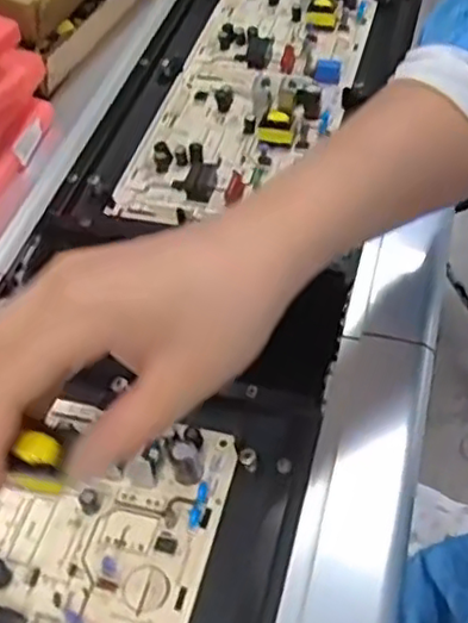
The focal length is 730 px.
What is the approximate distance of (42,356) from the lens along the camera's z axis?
0.785 ft

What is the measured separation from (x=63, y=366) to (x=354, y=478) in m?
0.397

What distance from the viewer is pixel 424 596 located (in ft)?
1.639

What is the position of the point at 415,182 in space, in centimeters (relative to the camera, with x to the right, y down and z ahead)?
(7.5, -5.4, 30.2)

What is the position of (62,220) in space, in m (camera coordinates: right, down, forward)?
(-0.104, -0.055, 0.450)

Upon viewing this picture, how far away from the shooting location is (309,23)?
0.563 metres

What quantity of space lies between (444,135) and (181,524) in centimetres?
20.6

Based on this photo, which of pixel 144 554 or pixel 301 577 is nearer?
pixel 144 554

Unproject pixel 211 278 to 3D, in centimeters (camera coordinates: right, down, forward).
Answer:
(-0.8, -1.2, 25.5)

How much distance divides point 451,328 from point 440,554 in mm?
700

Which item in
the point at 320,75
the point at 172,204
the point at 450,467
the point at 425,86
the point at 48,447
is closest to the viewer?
the point at 48,447

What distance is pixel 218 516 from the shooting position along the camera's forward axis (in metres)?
0.340

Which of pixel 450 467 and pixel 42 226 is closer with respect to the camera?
pixel 42 226

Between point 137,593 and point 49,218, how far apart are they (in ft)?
0.780

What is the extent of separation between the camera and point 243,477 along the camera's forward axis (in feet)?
1.143

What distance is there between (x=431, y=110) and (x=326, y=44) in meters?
0.298

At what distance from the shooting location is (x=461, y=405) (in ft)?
3.824

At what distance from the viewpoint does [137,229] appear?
458 mm

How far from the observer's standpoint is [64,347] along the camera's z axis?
239 millimetres

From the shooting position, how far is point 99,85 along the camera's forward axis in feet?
1.737

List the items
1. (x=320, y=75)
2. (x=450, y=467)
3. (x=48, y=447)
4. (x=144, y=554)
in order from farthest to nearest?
(x=450, y=467) > (x=320, y=75) > (x=144, y=554) > (x=48, y=447)

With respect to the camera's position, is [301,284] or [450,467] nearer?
[301,284]

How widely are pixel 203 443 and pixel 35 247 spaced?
0.179 m
